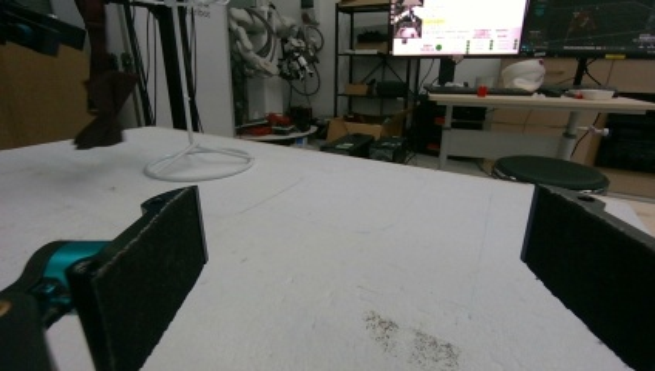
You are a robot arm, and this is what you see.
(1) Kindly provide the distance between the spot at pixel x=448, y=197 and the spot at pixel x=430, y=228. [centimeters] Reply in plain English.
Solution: As the crow flies, the spot at pixel x=448, y=197 to the spot at pixel x=430, y=228 is 7.8 centimeters.
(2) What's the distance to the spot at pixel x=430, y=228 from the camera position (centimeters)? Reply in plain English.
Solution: The camera sees the spot at pixel x=430, y=228 at a depth of 28.5 centimeters.
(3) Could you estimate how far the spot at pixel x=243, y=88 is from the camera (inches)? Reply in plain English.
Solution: The z-distance from the camera to the spot at pixel x=243, y=88 is 99.6 inches.
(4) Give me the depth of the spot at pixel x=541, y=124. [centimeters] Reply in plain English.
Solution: Along the camera's viewing axis, the spot at pixel x=541, y=124 is 218.6 centimeters out.
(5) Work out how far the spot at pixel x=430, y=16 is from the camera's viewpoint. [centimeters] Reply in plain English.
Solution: The spot at pixel x=430, y=16 sits 156.2 centimeters from the camera.
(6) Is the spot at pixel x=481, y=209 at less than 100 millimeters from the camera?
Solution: nope
